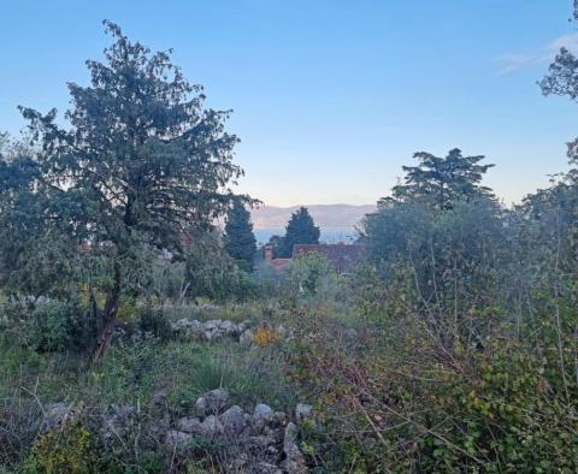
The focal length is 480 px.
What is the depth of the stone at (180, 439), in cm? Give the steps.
Edges: (165, 439), (192, 439)
Real size ≈ 19.7 cm
Size in the image = 192 - 165 = 27 px
Depth = focal length × real size / size in the image = 480 × 19.7 / 27 = 350.2 cm
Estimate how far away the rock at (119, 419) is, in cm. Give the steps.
Edges: (116, 403), (116, 438)
Real size ≈ 25.6 cm
Size in the image = 438 - 403 = 35 px
Depth = focal length × real size / size in the image = 480 × 25.6 / 35 = 351.1 cm
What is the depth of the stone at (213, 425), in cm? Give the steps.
Edges: (211, 415), (211, 438)
Real size ≈ 17.6 cm
Size in the image = 438 - 415 = 23 px
Depth = focal length × real size / size in the image = 480 × 17.6 / 23 = 367.3 cm
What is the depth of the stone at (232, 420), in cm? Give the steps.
Edges: (233, 405), (233, 432)
Real size ≈ 20.8 cm
Size in the image = 432 - 405 = 27 px
Depth = focal length × real size / size in the image = 480 × 20.8 / 27 = 369.8 cm
